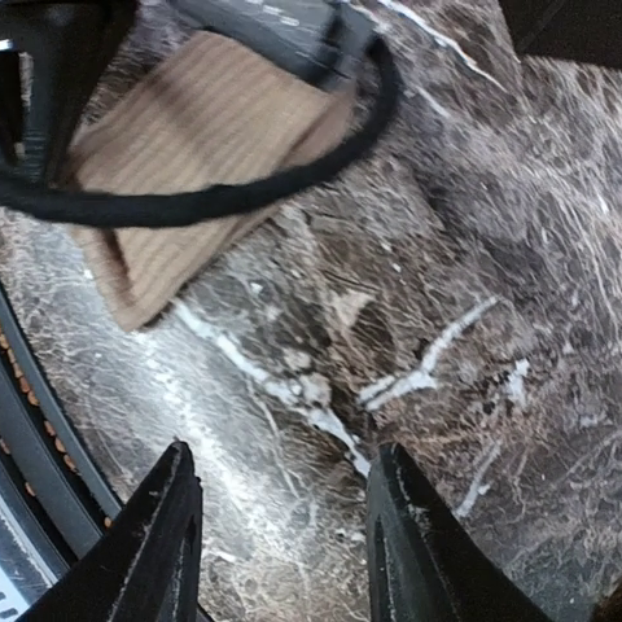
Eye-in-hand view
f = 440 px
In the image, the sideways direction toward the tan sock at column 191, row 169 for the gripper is left.
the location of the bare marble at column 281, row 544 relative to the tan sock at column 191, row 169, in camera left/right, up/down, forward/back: 3.6 centimetres to the right, 15.4 centimetres down and 0.2 centimetres forward
